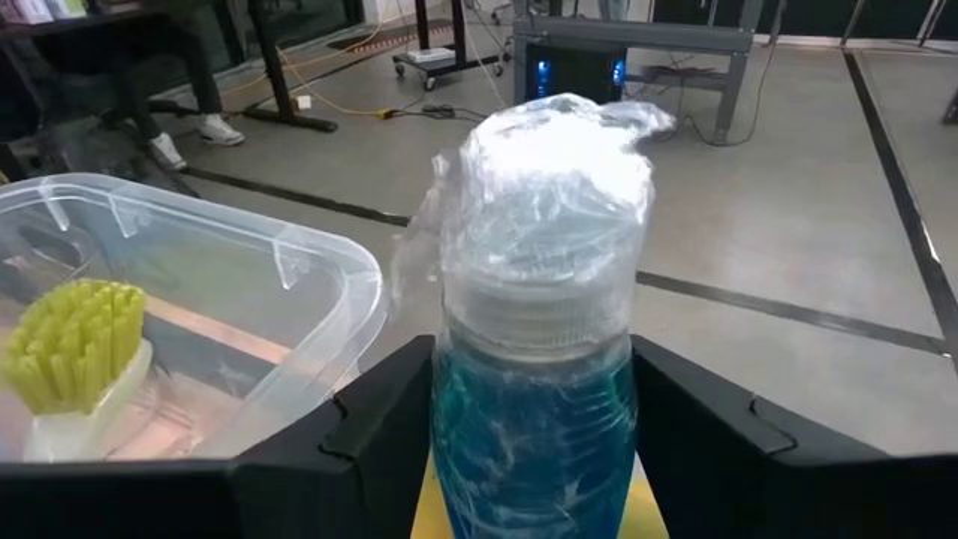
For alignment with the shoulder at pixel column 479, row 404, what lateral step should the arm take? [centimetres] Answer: Looks like 1.2 centimetres left.
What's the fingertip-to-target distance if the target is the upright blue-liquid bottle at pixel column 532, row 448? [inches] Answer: Around 1.1 inches, I'd say.
